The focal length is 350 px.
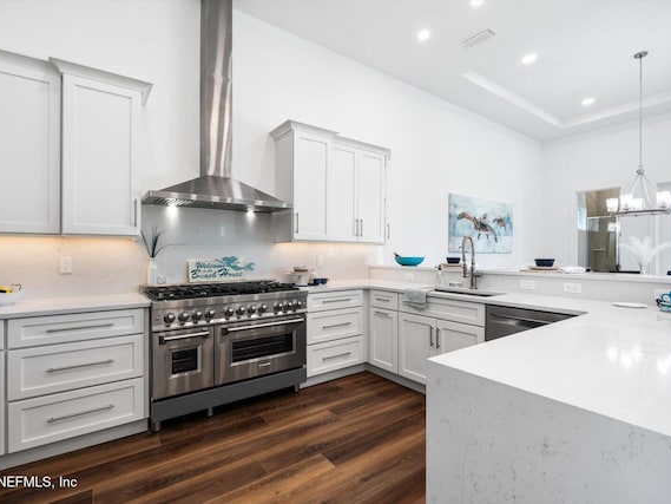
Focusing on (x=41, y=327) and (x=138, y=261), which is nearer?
(x=41, y=327)

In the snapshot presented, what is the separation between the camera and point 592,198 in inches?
250

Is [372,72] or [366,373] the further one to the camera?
[372,72]

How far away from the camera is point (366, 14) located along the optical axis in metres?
3.36

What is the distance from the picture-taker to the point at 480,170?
5673mm

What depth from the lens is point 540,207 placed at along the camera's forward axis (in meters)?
6.75

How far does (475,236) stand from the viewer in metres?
5.48

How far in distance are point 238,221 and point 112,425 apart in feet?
6.14

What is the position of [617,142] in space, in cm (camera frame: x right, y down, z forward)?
(464, -181, 584)

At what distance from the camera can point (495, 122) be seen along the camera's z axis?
5900 mm

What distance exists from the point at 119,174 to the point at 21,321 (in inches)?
43.2

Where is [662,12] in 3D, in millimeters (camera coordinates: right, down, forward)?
(3046, -2235, 3323)

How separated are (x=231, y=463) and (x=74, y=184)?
80.1 inches

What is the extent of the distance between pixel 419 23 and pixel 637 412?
3770mm

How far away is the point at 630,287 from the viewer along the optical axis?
7.95ft

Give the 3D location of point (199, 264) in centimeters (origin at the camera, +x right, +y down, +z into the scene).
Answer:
(-122, 12, 309)

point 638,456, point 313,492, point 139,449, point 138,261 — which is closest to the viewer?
point 638,456

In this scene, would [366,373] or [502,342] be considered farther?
[366,373]

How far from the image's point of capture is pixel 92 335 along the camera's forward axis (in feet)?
6.93

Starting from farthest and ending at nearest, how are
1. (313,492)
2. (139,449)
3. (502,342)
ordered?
1. (139,449)
2. (313,492)
3. (502,342)

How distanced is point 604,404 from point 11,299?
2.93 meters

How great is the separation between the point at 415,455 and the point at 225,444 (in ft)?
3.89

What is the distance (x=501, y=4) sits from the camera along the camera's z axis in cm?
321
